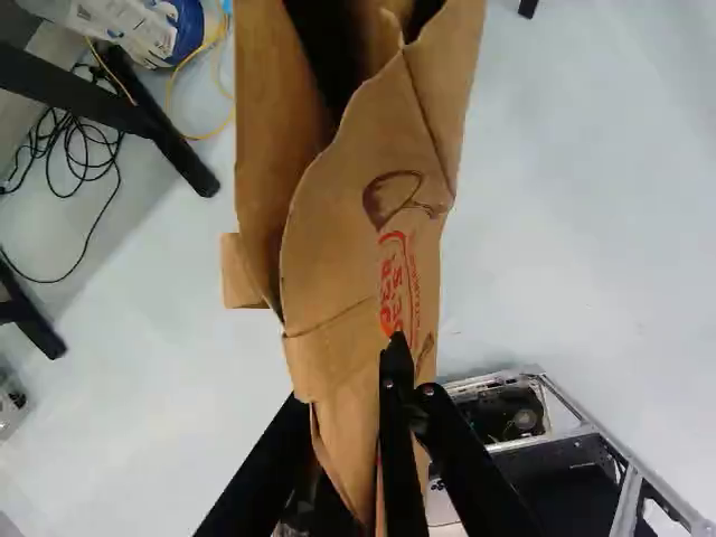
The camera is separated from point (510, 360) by 80 centimeters.
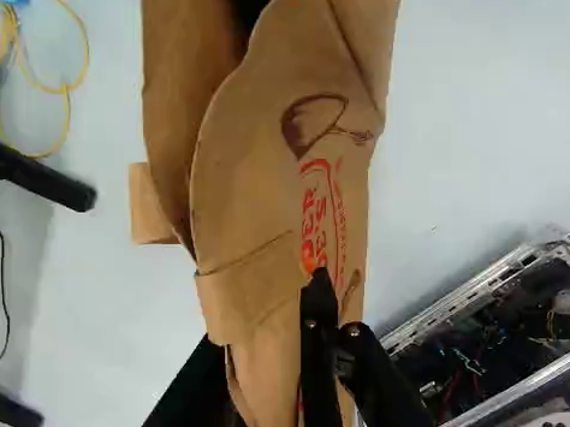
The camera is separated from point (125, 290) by 82 centimeters.
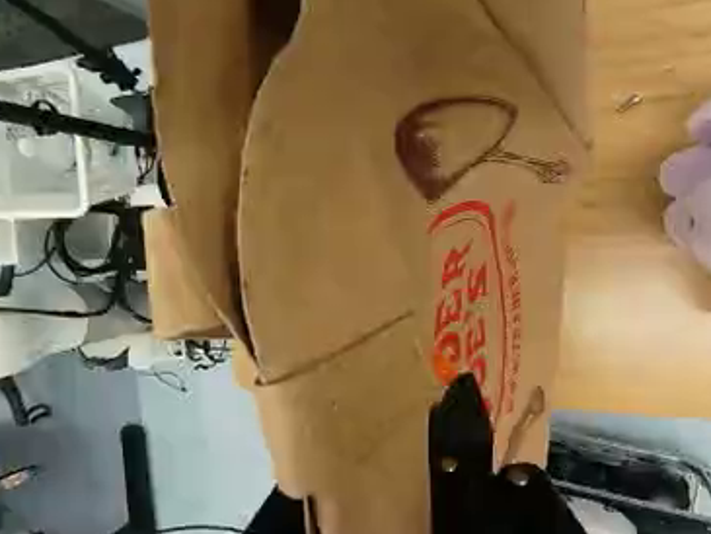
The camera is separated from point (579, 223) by 47 centimeters.
